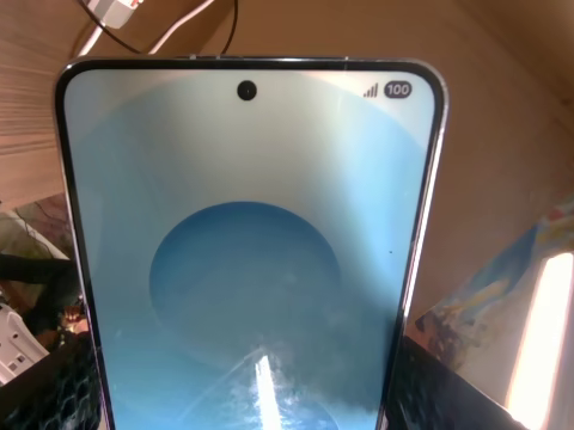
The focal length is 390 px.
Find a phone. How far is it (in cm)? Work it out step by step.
Position in the image: (250, 163)
Edges: (75, 243), (420, 243)
Apparent size = 420 − 75 = 345 px
True size ≈ 6.9 cm
Depth = focal length × true size / apparent size = 390 × 6.9 / 345 = 7.8 cm
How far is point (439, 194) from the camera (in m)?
0.805
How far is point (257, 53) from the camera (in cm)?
80.6
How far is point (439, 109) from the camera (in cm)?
6.8
